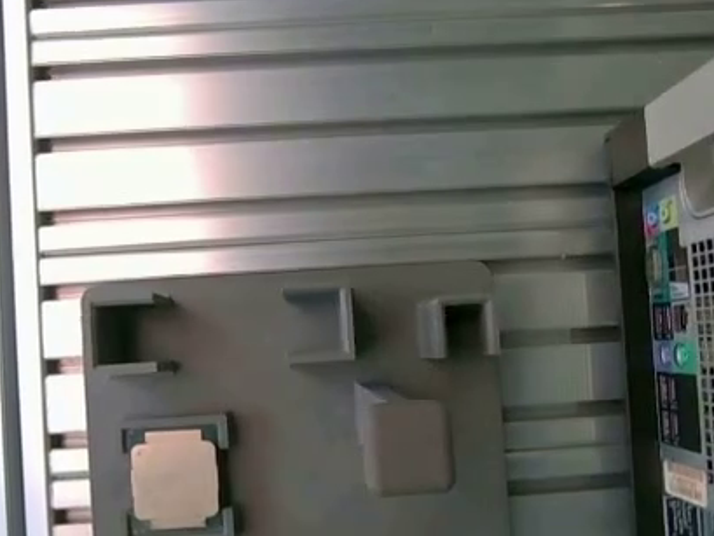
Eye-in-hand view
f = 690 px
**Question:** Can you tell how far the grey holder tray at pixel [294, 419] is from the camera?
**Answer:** 35.8 cm

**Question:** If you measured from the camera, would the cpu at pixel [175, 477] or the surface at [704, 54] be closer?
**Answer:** the cpu at pixel [175, 477]

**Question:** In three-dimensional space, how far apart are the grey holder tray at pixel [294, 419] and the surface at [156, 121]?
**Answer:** 17.7 cm

